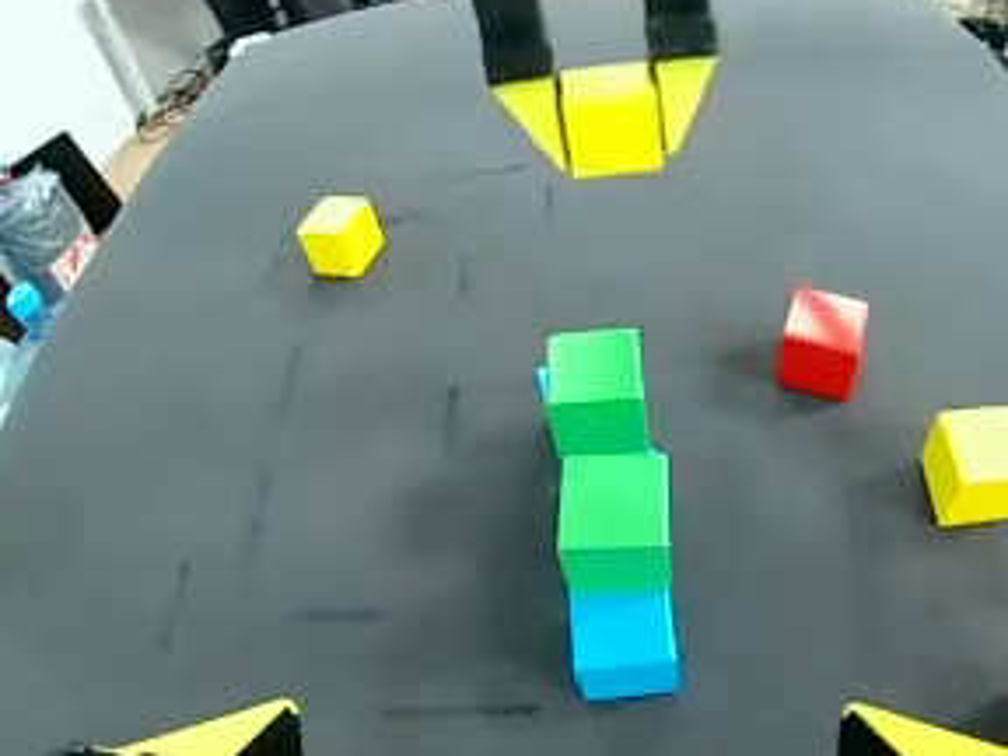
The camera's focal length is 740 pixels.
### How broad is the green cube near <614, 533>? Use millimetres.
Approx. 28 millimetres

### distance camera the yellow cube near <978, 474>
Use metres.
Approx. 0.218 metres

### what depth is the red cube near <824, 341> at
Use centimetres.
Approx. 26.0 centimetres

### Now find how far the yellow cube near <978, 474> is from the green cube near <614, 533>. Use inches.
Approx. 5.0 inches

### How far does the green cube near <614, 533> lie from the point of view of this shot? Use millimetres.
Approx. 194 millimetres

